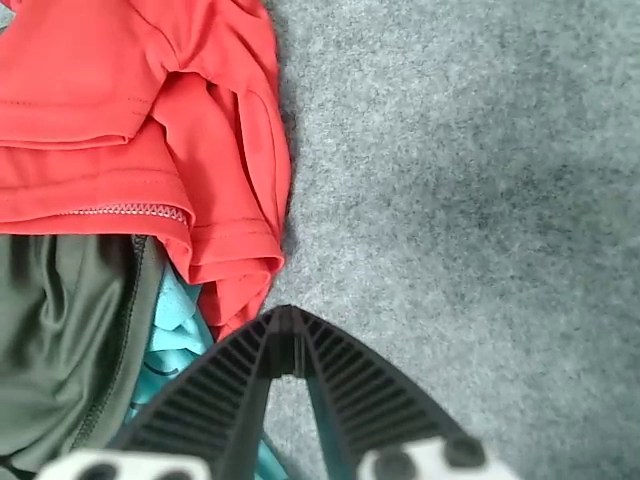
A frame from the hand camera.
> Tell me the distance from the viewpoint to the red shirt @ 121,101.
Approximately 19.9 centimeters.
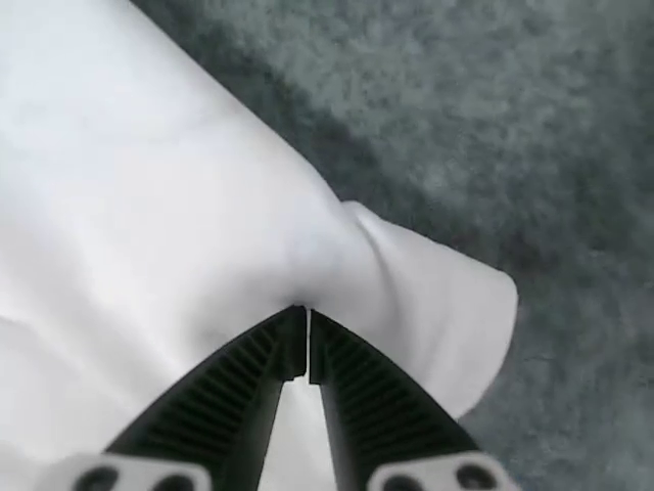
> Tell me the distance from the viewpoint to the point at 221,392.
Approximately 9.7 centimeters.
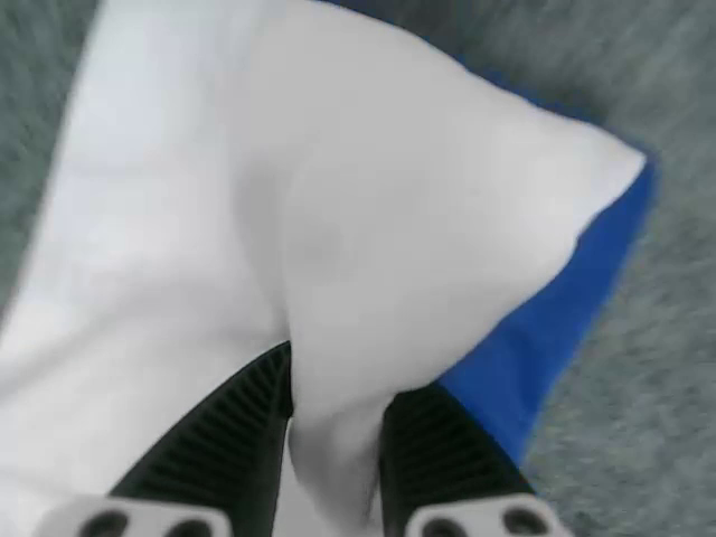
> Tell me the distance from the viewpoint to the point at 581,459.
Approximately 19.0 centimeters.
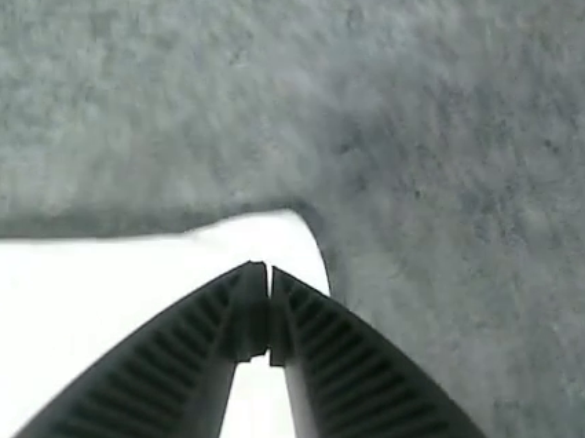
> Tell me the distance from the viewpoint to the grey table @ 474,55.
Approximately 18.2 centimeters.
